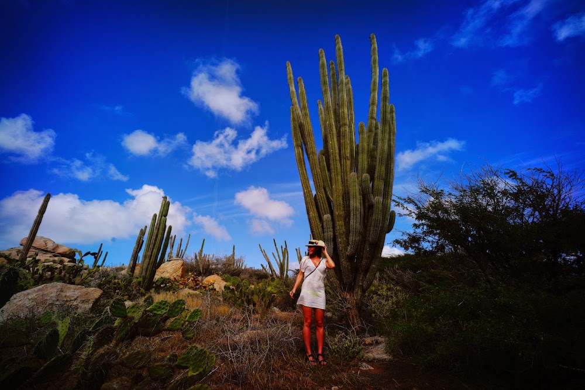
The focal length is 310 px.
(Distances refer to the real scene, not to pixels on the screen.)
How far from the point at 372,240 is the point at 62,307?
5878 millimetres

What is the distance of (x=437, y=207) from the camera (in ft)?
26.7

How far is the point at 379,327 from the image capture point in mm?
5969

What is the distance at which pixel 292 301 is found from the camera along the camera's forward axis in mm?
7961

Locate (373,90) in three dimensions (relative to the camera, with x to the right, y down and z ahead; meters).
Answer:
(1.78, -2.30, 6.86)

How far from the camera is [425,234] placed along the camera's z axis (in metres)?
8.57

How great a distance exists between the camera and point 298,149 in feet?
22.4

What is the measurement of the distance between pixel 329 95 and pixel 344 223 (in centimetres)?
289

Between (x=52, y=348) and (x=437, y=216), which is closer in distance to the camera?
(x=52, y=348)

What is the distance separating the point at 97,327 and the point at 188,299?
4280 mm

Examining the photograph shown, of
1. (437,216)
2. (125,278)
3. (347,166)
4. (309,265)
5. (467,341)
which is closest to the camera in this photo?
(467,341)

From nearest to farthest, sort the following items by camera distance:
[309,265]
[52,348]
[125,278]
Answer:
[52,348] < [309,265] < [125,278]

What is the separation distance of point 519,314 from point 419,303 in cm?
158

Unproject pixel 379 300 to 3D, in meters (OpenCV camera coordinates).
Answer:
(1.89, 2.29, 6.73)

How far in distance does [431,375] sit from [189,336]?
3220 millimetres

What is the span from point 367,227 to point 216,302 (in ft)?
12.5

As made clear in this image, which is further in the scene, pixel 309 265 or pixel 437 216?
pixel 437 216

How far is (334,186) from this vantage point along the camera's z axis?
6281 mm

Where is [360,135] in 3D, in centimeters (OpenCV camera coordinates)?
(138, -121, 638)

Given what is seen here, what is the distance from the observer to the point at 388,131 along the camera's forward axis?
6.48 meters

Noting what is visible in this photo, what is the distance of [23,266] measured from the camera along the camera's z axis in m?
8.69

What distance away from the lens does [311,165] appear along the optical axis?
6.61m

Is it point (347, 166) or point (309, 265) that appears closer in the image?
point (309, 265)
